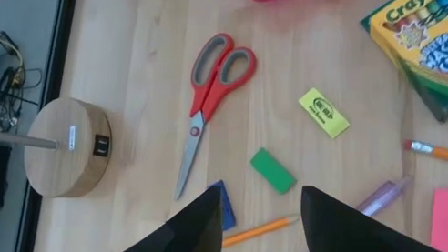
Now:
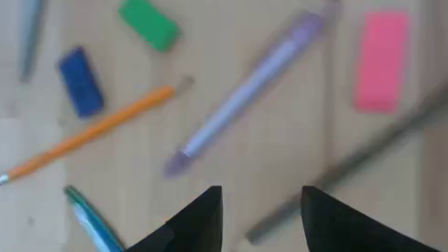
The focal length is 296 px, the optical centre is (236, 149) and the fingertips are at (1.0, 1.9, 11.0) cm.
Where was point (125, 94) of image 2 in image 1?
[252, 218]
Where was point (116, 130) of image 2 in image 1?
[244, 244]
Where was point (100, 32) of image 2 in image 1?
[237, 172]
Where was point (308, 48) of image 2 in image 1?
[390, 207]
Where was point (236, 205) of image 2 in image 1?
out of view
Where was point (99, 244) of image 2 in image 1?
out of view
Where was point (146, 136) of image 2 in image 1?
out of view
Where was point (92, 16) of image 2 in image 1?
[231, 161]
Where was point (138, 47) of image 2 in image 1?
[263, 188]
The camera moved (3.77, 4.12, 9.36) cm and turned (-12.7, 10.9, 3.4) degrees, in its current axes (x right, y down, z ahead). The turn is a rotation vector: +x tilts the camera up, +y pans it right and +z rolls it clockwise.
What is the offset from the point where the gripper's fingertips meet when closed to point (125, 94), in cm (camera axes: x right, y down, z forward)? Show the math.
Match in image 1: (252, 218)
Lens distortion: small
Corrected for the turn = (252, 218) rotated by (12.7, -10.9, -3.4) degrees = (198, 152)
Parallax in x = 198 - 125 = 73 px
Pixels from centre = 198 - 236 = -38 px
Depth = (focal length * move right - pixels from centre * move ahead) / parallax = (296 * 3.77 - (-38) * 9.36) / 73 = (1115.92 - (-355.68)) / 73 = 1471.6 / 73 = 20.2 cm
Right of the camera = (x - centre x) * depth / focal length = (125 - 236) * 20.2 / 296 = -7.6 cm
Down from the camera = (y - centre y) * depth / focal length = (94 - 149) * 20.2 / 296 = -3.8 cm
Offset = (right, down, depth) - fingertips = (-7.6, -3.8, 20.2) - (1.0, 1.9, 11.0) = (-8.6, -5.7, 9.2) cm
Between the fingers? no
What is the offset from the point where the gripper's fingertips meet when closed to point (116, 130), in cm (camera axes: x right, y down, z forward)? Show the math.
Match in image 1: (244, 244)
Lens distortion: small
Corrected for the turn = (244, 244) rotated by (12.7, -10.9, -3.4) degrees = (192, 177)
Parallax in x = 192 - 116 = 76 px
Pixels from centre = 192 - 236 = -44 px
Depth = (focal length * move right - pixels from centre * move ahead) / parallax = (296 * 3.77 - (-44) * 9.36) / 76 = (1115.92 - (-411.84)) / 76 = 1527.76 / 76 = 20.1 cm
Right of the camera = (x - centre x) * depth / focal length = (116 - 236) * 20.1 / 296 = -8.1 cm
Down from the camera = (y - centre y) * depth / focal length = (130 - 149) * 20.1 / 296 = -1.3 cm
Offset = (right, down, depth) - fingertips = (-8.1, -1.3, 20.1) - (1.0, 1.9, 11.0) = (-9.1, -3.2, 9.1) cm
Between the fingers? no
